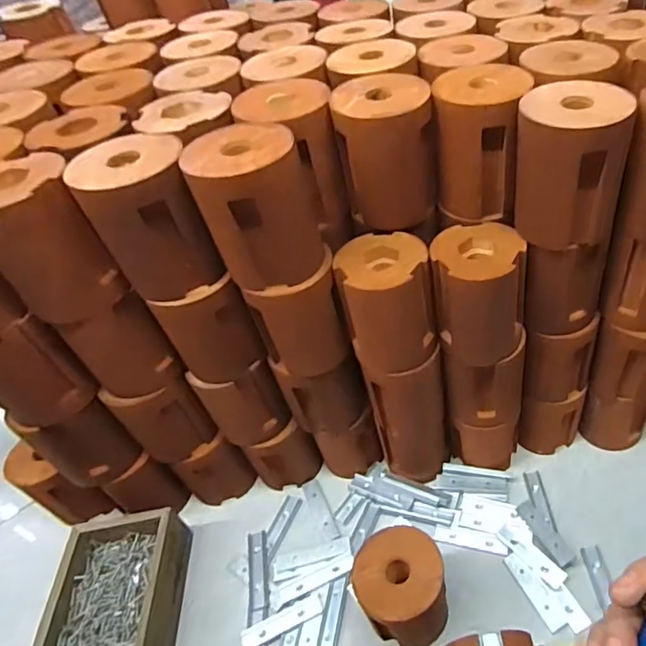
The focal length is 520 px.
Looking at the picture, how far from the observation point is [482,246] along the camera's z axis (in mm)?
419

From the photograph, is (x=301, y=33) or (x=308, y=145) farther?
(x=301, y=33)

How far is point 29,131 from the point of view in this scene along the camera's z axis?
47.4 centimetres

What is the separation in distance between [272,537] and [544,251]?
0.42 meters

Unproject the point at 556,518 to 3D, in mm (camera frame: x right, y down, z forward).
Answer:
(256, 213, 518)

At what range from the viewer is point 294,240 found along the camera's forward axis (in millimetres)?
411

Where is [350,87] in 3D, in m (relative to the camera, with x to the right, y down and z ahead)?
(0.027, -0.187, 0.423)

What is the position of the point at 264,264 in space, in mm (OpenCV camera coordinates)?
(-38, -43, 408)

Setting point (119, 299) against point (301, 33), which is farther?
point (301, 33)

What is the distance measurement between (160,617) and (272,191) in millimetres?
412

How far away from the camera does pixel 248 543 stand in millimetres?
591

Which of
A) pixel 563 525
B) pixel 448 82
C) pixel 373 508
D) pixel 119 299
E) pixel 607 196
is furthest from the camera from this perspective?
pixel 373 508

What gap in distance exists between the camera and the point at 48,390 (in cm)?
49.8

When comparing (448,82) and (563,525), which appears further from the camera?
(563,525)

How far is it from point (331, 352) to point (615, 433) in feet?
1.13

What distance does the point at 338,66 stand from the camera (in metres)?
0.47

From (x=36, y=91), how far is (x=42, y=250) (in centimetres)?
21.4

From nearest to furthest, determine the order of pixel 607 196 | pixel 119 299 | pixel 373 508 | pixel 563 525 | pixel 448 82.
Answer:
pixel 607 196 < pixel 448 82 < pixel 119 299 < pixel 563 525 < pixel 373 508

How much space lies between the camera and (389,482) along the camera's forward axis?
590mm

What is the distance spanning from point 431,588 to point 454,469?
181 mm

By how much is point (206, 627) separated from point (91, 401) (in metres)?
0.25

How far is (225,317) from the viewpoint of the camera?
460mm

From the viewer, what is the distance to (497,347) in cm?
43.2
